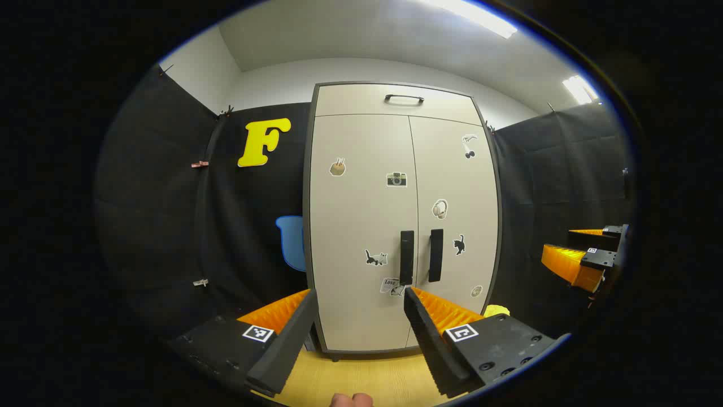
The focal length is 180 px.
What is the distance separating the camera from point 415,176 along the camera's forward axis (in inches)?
16.48

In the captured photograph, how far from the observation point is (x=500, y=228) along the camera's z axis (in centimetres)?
40.0

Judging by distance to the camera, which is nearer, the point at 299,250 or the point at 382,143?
the point at 382,143

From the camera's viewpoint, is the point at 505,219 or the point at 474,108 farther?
the point at 505,219

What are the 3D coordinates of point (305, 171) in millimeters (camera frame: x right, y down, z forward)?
(-133, -94, 415)

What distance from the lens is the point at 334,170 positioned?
41.7cm

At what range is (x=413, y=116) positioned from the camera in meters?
0.431

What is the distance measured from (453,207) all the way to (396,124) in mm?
286

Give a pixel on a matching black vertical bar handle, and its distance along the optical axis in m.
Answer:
(435, 255), 0.369 m

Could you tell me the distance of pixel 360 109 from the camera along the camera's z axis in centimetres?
43.0

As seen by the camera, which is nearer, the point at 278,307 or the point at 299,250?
the point at 278,307

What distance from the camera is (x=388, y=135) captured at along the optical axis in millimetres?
425

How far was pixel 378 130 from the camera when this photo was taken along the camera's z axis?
0.426 m

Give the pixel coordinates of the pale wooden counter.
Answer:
(361, 379)

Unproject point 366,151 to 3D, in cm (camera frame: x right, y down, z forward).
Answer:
(1.6, -14.9, 42.2)

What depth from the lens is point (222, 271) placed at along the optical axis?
2.295 ft

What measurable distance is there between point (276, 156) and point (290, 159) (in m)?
0.080

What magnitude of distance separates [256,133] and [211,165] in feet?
1.059

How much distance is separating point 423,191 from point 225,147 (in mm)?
1000
